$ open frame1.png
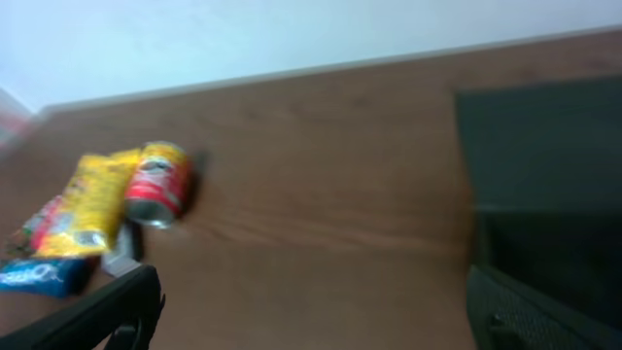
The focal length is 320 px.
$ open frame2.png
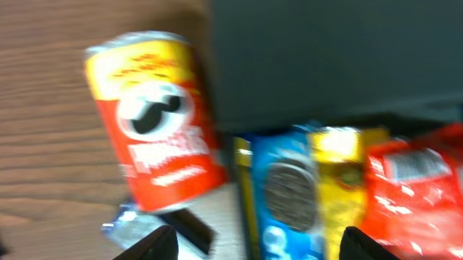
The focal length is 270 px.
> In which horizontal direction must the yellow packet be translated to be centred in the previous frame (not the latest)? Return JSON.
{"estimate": "right"}
